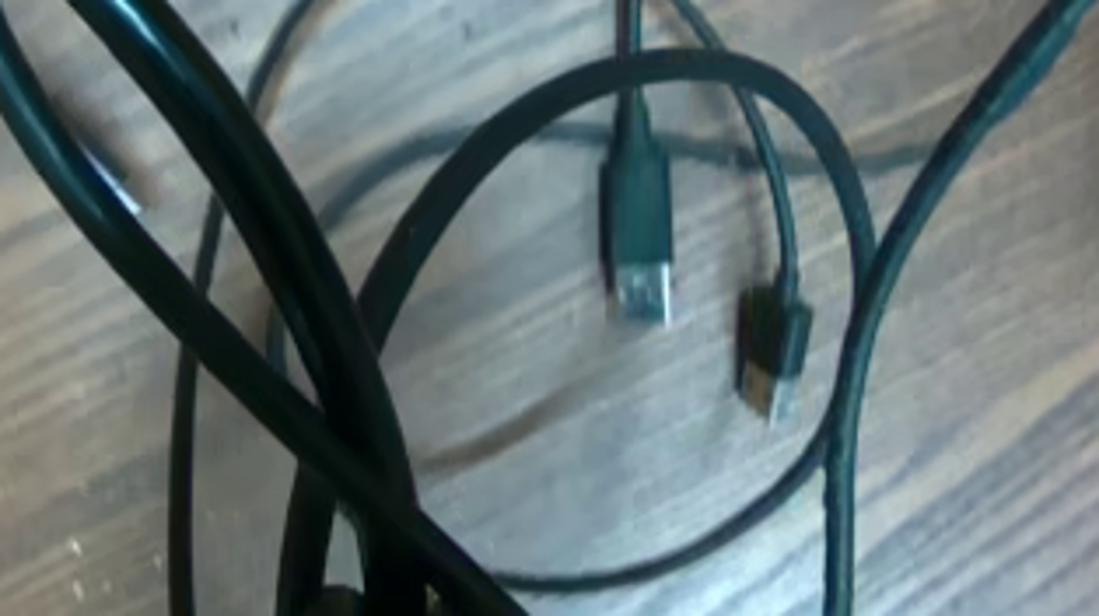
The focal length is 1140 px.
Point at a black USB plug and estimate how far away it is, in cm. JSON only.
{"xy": [771, 313], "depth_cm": 26.6}
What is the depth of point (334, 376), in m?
0.084
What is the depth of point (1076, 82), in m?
0.265
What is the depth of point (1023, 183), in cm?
26.7
